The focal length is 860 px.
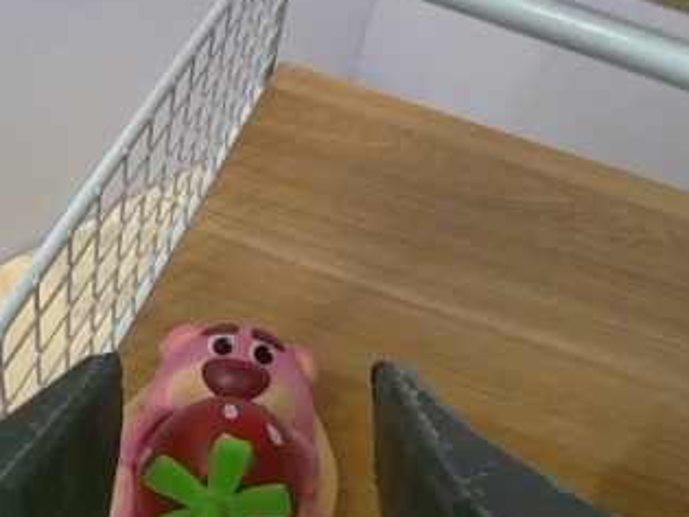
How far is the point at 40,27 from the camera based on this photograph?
43.0 centimetres

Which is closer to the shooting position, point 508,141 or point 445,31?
point 508,141

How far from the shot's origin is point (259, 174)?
0.271 metres

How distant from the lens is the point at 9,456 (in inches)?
3.77

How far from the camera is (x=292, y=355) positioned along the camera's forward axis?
0.628 ft

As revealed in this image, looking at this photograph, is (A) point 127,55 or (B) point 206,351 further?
(A) point 127,55

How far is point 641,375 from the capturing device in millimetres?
248

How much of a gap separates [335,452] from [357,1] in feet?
1.611

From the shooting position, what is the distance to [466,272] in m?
0.261

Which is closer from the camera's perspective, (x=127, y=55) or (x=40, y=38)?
(x=40, y=38)

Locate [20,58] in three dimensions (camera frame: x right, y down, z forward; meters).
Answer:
(-0.170, -0.105, 0.433)

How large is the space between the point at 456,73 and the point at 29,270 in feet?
1.712

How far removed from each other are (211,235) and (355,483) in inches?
3.35

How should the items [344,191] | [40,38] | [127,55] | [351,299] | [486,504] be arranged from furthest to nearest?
[127,55]
[40,38]
[344,191]
[351,299]
[486,504]

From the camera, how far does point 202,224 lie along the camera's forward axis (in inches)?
9.91

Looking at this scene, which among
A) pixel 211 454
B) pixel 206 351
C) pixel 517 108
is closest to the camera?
pixel 211 454

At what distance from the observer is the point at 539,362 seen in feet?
0.800

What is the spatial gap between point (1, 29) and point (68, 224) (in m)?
0.303

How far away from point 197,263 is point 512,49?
408mm

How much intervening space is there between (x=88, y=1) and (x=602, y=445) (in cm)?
35.0

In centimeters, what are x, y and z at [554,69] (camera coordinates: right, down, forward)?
(13.9, -12.6, 57.2)

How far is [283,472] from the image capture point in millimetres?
150

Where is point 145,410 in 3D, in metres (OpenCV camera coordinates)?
(-0.041, 0.031, 0.173)
